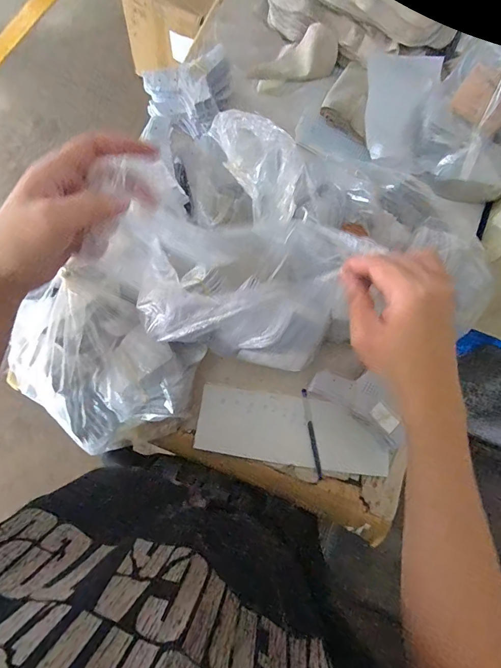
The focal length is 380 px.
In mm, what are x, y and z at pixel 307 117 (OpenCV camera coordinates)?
(106, -406, 706)

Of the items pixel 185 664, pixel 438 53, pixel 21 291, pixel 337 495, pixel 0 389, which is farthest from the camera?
pixel 0 389

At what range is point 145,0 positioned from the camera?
4.469ft

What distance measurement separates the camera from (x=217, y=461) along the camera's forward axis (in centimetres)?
55.9

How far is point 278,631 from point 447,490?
6.67 inches

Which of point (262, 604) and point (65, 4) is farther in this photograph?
point (65, 4)

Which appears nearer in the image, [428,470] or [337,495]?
[428,470]

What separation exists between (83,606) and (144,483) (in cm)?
14.3

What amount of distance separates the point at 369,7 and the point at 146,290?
617 millimetres

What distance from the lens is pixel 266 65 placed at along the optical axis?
71.1cm

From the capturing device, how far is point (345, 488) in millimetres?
556

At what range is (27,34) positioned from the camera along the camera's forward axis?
5.711 ft

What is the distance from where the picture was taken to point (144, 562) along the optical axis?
27.4 cm

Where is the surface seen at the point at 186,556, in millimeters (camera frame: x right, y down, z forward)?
(-48, 166, 282)

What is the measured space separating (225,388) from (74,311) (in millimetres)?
240

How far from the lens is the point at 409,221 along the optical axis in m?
0.572

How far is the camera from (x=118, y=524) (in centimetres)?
31.7

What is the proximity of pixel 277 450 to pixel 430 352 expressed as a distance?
0.333 meters

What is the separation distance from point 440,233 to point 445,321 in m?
0.313

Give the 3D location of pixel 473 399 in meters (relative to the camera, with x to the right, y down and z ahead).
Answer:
(0.649, 0.191, 1.097)

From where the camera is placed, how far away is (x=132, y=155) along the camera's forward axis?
0.992 ft

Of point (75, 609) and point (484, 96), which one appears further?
point (484, 96)

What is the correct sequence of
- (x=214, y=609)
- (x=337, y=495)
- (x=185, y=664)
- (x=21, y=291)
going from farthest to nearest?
(x=337, y=495)
(x=21, y=291)
(x=214, y=609)
(x=185, y=664)
